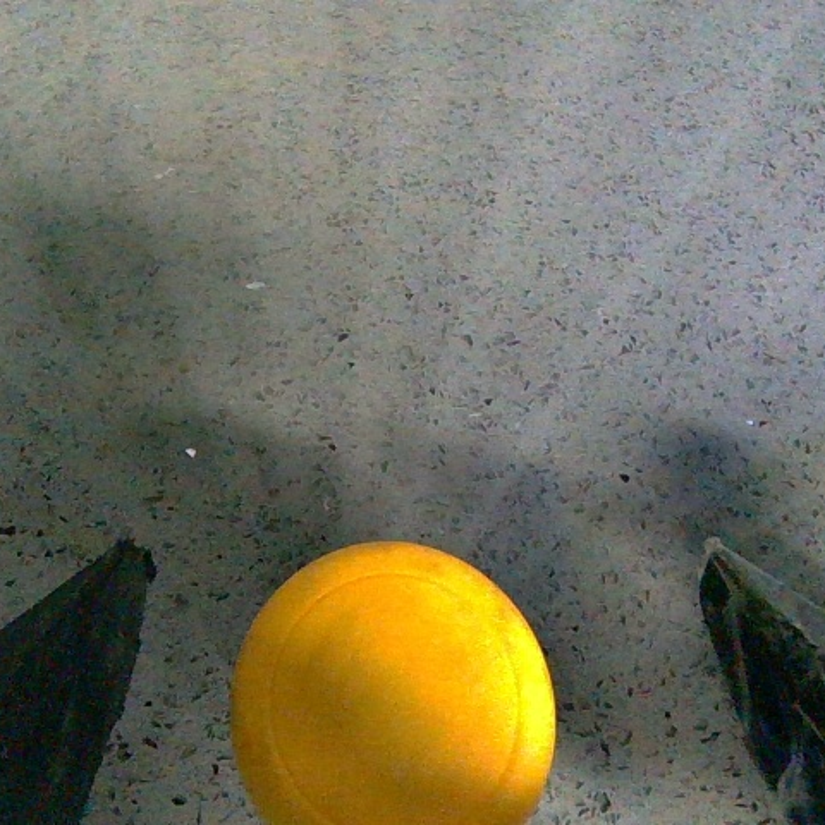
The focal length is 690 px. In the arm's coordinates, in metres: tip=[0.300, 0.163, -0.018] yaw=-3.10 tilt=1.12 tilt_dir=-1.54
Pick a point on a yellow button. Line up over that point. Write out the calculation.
Yellow button: pixel (394, 690)
Going straight down, the gripper lands at: (415, 567)
Offset right in the picture ≈ -0.006 m
Offset up in the picture ≈ -0.022 m
Picture right, in the arm's axes = (cos(yaw), sin(yaw)) = (cos(-3.10), sin(-3.10)) = (-0.999, -0.042)
Picture up, in the arm's axes = (-sin(yaw), cos(yaw)) = (0.042, -0.999)
Move = offset right × picture right + offset up × picture up = -0.006 × (-0.999, -0.042) + (-0.022) × (0.042, -0.999) = (0.005, 0.022) m
Goal = tip + move = (0.300, 0.163) + (0.005, 0.022) = (0.305, 0.185) m
Distance to move = √(0.005² + 0.022²) = 0.023 m
Lined up already (within 0.02 m)? 0.023 ≥ 0.02, so no
